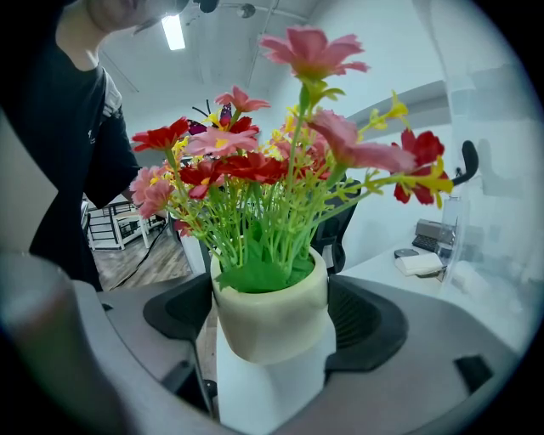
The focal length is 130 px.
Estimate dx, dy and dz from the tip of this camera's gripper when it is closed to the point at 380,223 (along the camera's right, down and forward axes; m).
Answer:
(0.784, 0.014, 0.628)

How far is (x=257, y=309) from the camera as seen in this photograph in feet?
0.195

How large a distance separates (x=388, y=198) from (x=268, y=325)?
1003mm

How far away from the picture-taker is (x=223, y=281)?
0.071 metres

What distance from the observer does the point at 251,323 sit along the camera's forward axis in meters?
0.061

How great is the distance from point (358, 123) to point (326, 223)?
0.841m

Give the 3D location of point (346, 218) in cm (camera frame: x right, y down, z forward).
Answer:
(51.4, 3.0, 78.2)

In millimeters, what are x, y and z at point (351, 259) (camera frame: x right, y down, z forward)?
(738, 407, 1005)

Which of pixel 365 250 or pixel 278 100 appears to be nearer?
pixel 365 250

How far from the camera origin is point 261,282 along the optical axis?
0.073 meters

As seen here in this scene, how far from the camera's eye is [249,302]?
61mm

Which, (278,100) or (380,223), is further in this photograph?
(278,100)

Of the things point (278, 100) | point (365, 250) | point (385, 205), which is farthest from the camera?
point (278, 100)

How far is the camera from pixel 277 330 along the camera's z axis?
0.062m

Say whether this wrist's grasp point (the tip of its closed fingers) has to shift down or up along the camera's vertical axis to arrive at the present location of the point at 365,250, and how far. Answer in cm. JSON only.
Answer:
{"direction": "down", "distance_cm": 23.1}

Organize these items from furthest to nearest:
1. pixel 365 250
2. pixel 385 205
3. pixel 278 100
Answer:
1. pixel 278 100
2. pixel 365 250
3. pixel 385 205

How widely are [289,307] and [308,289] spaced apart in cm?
1.5

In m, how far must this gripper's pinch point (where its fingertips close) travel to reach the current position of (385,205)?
0.984

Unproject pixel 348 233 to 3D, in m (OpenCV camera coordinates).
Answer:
(0.705, 0.169, 1.038)

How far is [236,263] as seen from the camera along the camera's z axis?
8.4cm

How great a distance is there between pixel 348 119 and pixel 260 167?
112.6 cm

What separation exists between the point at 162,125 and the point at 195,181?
307.8cm

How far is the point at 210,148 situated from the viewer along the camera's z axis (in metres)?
0.056

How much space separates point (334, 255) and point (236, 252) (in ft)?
2.732

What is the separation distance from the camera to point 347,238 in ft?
3.463
